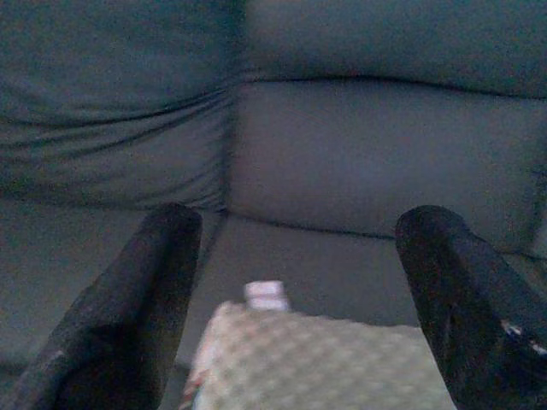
Operator: How far does the camera sit from the spot at (382, 84) (inches)? A rough figure will do.
Robot: 22 inches
Operator: How far does the camera sit from the spot at (303, 164) (inches)? A rough figure will do.
Robot: 23 inches
Operator: The spot at (358, 138) is how far from the camera (inches)? A rough figure will do.
Robot: 22 inches
Operator: Checking: how far is the spot at (303, 164) from the spot at (358, 138) (inches)? A rough figure will do.
Robot: 4 inches
Operator: Give me the range from the camera to the spot at (298, 124). (in inches) A rough figure will do.
Robot: 23 inches
Operator: Can you estimate how far the spot at (241, 67) is from the spot at (298, 124) (inches)? A rough figure will do.
Robot: 5 inches
